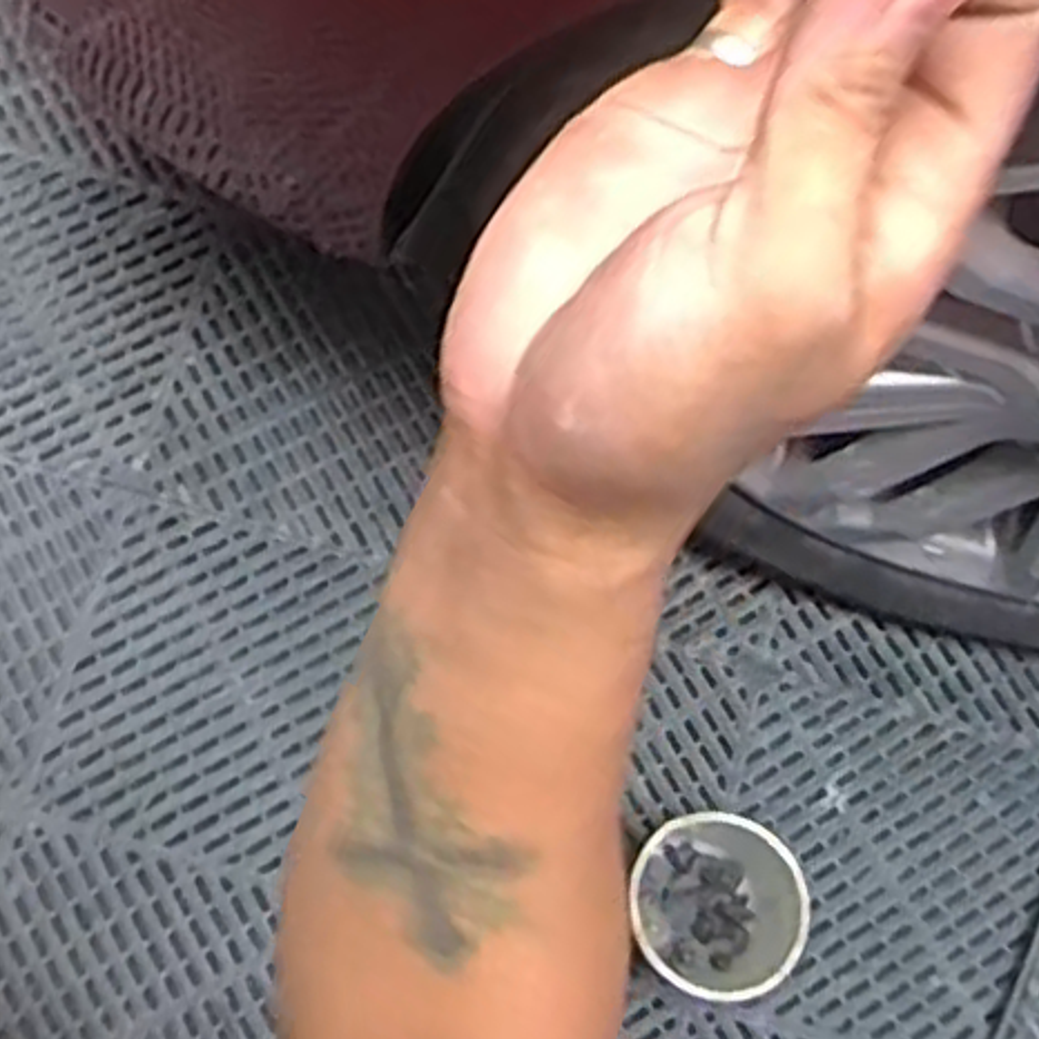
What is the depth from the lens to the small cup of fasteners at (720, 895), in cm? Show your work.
Edges: (719, 811), (719, 1004)
True size parallel to the image plane ≈ 10.7 cm
Size in pixels = 1004 - 811 = 193 px
Focal length ≈ 1340 px
Distance = focal length * true size / size in pixels = 1340 * 10.7 / 193 = 74.3 cm
